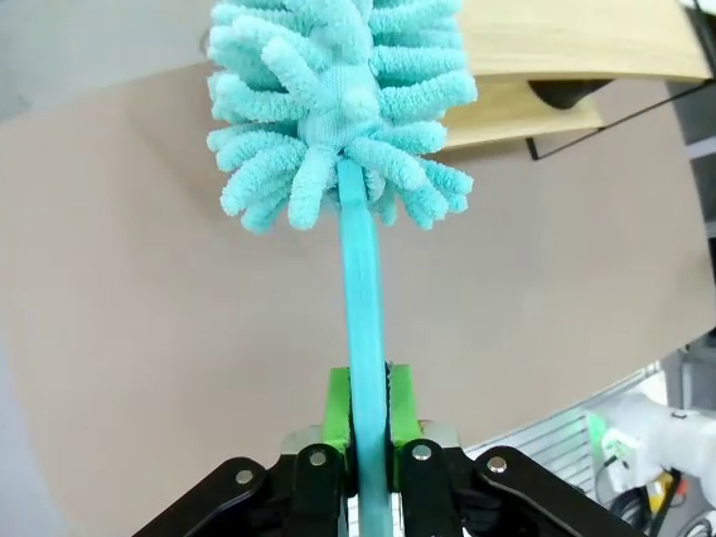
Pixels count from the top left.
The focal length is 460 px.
Input: How far is the handle near (x=369, y=410) from me, looking through this camera, in centimetres? Return JSON.
Output: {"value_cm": 11.8}
Input: What's the depth of point (x=571, y=61) in this frame, in centimetres? Return JSON.
Output: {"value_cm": 26.5}
Input: Depth estimate for point (x=482, y=37), please. In centimetres, please. Return JSON.
Output: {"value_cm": 25.1}
Input: How much distance separates the camera from point (x=188, y=440), in centimetres? Return JSON.
Output: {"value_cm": 52.7}
Input: Not the pixel distance, the real one: how far is point (x=540, y=95) from point (x=555, y=385), in centimetres? Return JSON.
Output: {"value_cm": 41.9}
